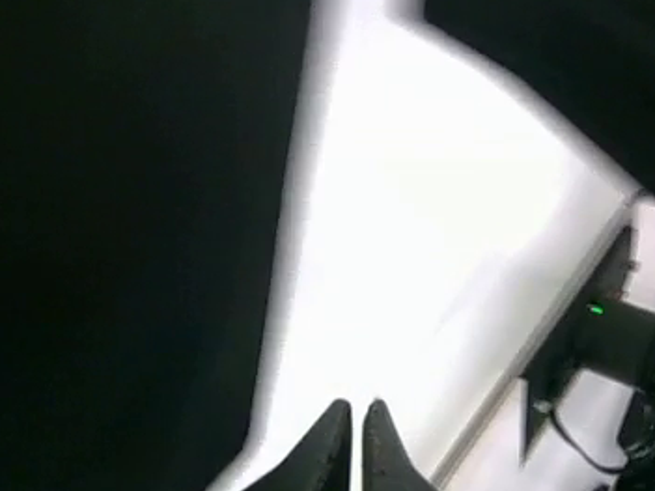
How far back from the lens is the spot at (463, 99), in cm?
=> 33.3 cm
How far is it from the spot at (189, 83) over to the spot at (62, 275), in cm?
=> 5.9 cm
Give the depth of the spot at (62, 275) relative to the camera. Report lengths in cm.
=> 18.5 cm
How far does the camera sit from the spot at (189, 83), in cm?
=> 20.0 cm
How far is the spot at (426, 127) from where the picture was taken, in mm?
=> 315 mm
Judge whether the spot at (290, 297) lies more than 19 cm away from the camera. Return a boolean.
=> True
